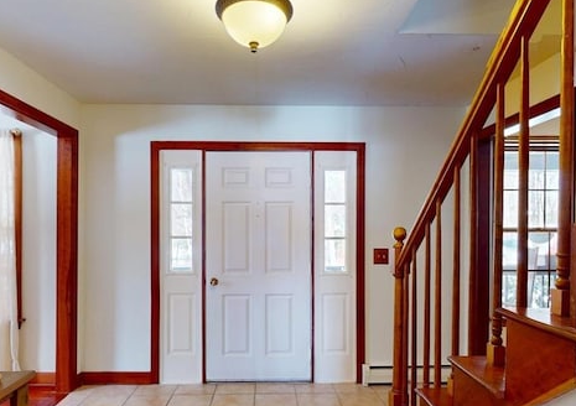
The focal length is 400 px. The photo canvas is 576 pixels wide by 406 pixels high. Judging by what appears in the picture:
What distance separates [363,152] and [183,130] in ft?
4.98

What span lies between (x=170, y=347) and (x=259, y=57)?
2.38m

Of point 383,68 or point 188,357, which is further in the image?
point 188,357

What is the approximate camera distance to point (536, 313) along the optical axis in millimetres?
877

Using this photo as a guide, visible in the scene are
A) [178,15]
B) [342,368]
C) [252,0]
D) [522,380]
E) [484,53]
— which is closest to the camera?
[522,380]

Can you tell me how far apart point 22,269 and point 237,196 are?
6.11 feet

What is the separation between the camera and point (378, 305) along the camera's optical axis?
330cm

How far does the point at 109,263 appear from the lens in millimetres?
3356

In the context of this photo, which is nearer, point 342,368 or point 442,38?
point 442,38

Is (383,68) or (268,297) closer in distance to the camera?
(383,68)

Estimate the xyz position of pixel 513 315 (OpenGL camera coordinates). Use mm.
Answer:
(527, -262, -895)

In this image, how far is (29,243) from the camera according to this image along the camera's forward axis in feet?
11.1

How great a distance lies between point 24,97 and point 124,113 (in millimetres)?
837

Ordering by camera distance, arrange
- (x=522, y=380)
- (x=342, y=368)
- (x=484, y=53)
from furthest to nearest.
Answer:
(x=342, y=368) > (x=484, y=53) > (x=522, y=380)

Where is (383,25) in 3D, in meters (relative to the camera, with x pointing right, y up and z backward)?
(0.49, 0.90, -2.09)

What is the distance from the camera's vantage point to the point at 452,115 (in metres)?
3.43

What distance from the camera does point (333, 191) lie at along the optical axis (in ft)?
11.2

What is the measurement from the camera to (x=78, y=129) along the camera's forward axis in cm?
338

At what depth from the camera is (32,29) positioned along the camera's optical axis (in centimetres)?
222

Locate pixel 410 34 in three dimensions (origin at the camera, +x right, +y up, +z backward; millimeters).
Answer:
(662, 903, -2192)

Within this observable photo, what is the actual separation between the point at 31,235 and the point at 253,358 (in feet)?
6.89

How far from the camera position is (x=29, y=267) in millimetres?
3366

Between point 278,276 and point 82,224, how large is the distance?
1.67 m
